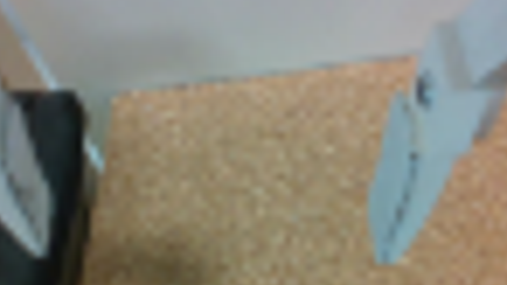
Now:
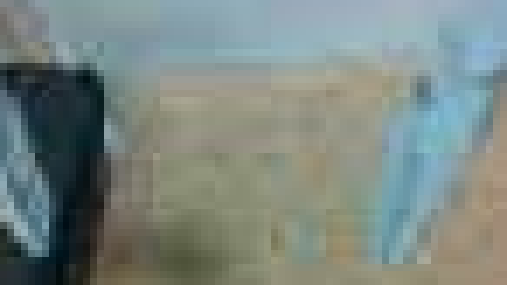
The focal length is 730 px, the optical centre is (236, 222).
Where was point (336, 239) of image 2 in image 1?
[319, 245]
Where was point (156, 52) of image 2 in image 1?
[135, 69]
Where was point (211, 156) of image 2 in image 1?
[194, 169]
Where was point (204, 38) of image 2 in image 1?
[182, 53]
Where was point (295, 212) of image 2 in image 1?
[279, 220]
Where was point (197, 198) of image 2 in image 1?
[182, 210]
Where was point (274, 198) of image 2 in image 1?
[259, 207]
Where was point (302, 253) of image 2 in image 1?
[285, 260]
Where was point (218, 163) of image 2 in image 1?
[201, 175]
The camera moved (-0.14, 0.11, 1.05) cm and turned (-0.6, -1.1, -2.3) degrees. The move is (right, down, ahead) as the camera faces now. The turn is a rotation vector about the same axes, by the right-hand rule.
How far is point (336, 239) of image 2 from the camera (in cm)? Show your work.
Same point in image 1: (319, 245)
Lens distortion: small
Without the rotation = (319, 245) rotated by (0.6, 1.1, 2.3) degrees = (332, 241)
Parallax in x = 332 - 336 = -4 px, too small to triangulate
Estimated depth ~ 41.8 cm
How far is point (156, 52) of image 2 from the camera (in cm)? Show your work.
Same point in image 1: (135, 69)
Lens distortion: small
Without the rotation = (135, 69) rotated by (0.6, 1.1, 2.3) degrees = (155, 58)
Parallax in y = 58 - 52 = 6 px, too small to triangulate
Estimated depth ~ 51.3 cm
